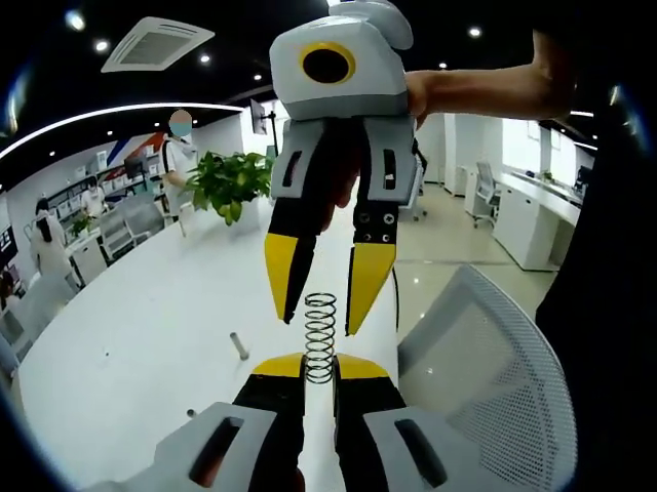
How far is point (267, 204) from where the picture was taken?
The depth is 114.7 cm.
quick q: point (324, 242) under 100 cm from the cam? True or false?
True.
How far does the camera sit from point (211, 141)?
Roughly 525.5 cm.
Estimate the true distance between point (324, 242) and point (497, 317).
About 53.6 cm.
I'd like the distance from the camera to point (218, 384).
I'd estimate 26.1 cm.
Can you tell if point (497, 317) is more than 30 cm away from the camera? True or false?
False.
